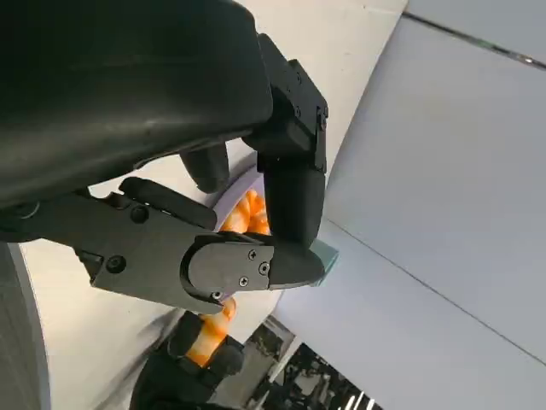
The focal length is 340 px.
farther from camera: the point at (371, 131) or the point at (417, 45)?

The point at (371, 131).

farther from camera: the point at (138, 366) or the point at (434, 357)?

The point at (434, 357).

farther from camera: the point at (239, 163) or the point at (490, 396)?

The point at (490, 396).

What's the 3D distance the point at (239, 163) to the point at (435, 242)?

Looks like 432 millimetres.

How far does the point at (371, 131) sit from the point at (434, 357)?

About 488 millimetres apart.

